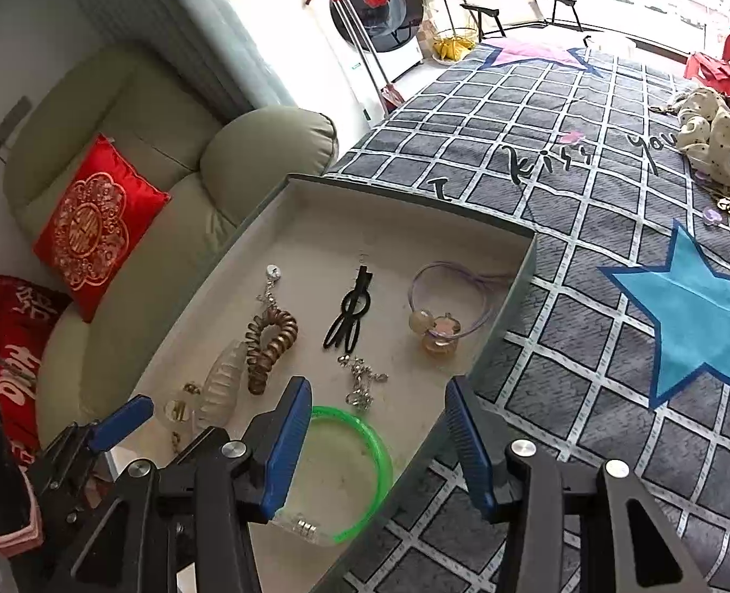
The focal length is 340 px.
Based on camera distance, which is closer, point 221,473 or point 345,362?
point 221,473

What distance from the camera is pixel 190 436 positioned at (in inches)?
7.96

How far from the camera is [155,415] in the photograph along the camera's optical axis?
22.9 cm

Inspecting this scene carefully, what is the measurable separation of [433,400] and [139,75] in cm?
117.4

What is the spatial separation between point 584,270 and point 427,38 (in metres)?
2.06

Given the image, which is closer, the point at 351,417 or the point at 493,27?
the point at 351,417

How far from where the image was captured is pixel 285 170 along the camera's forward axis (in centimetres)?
49.2

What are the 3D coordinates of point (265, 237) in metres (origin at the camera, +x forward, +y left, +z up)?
(0.273, 0.085, 0.050)

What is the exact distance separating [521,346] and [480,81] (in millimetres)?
324

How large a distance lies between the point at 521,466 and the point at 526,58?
478 mm

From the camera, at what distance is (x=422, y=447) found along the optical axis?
126 mm

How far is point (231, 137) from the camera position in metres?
0.62

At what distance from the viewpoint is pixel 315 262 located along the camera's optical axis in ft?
0.80

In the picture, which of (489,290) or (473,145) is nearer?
(489,290)

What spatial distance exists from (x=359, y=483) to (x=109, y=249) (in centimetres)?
84.8

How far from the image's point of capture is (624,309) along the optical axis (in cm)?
14.7

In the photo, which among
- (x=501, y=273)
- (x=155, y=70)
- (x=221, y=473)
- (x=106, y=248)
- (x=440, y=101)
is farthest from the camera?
(x=155, y=70)

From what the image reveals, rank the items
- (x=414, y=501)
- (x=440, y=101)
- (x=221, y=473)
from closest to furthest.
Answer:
(x=221, y=473), (x=414, y=501), (x=440, y=101)

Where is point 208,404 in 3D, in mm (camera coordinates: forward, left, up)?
(197, 104, -71)

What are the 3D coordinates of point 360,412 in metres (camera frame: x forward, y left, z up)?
(0.175, 0.003, -0.063)

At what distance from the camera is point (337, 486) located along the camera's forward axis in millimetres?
158

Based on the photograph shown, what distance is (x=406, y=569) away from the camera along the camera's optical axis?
124mm

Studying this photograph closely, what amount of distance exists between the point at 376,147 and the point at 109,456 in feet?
1.22
